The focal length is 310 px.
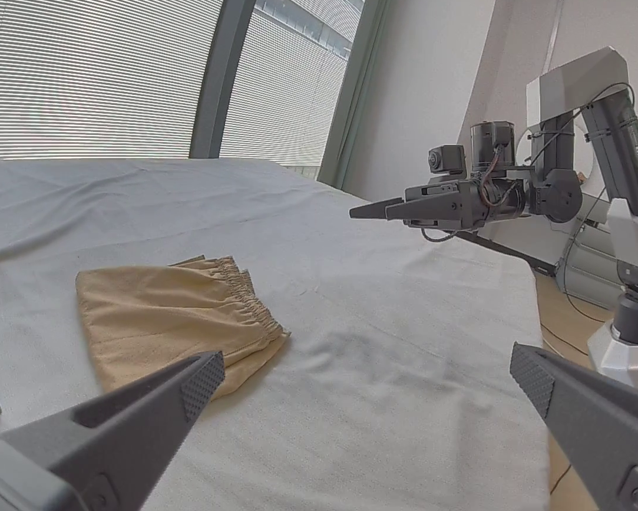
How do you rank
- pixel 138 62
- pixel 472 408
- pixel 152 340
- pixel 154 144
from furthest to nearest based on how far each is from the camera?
pixel 154 144 > pixel 138 62 > pixel 472 408 > pixel 152 340

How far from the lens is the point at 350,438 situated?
1.072 ft

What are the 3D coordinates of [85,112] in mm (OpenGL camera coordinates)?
(-933, 507, -961)

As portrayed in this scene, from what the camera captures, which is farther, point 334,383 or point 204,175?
point 204,175

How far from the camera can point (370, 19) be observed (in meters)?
1.669

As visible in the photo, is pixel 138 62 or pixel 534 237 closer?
pixel 138 62

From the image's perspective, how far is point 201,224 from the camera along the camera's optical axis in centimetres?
71.7

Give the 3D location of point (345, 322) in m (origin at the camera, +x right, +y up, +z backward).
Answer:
(0.043, -0.113, -0.517)

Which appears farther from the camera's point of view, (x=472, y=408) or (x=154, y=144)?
(x=154, y=144)

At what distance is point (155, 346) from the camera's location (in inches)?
13.12

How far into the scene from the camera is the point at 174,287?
42.8cm

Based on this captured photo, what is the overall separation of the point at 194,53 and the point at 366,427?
156.1 centimetres

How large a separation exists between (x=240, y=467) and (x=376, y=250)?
637mm

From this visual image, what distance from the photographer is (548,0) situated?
1.599 meters

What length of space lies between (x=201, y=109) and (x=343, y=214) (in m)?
0.934

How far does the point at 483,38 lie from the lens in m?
1.492

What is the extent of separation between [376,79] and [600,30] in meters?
2.120

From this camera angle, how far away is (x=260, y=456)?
0.947 feet

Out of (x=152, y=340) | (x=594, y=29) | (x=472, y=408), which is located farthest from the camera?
(x=594, y=29)

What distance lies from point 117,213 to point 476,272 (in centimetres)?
97.2

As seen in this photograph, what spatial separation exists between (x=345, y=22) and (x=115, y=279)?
2084 millimetres

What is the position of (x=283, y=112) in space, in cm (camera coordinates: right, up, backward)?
(-22.8, 83.7, -169.3)

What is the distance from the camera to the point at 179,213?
0.743m
